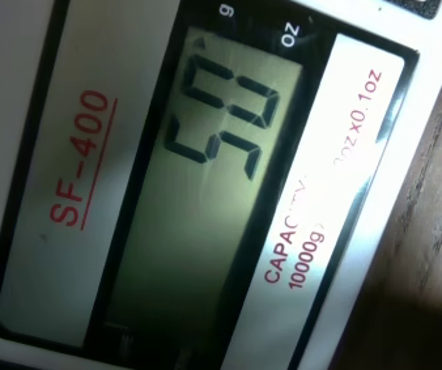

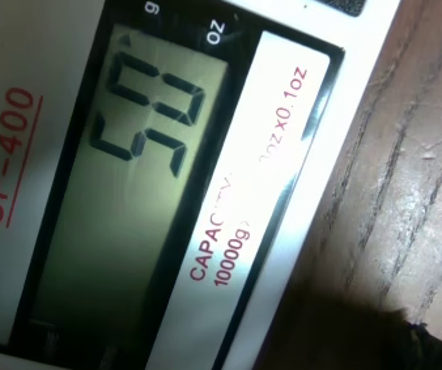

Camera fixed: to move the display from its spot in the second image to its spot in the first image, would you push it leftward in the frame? No.
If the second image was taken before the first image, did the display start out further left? Yes.
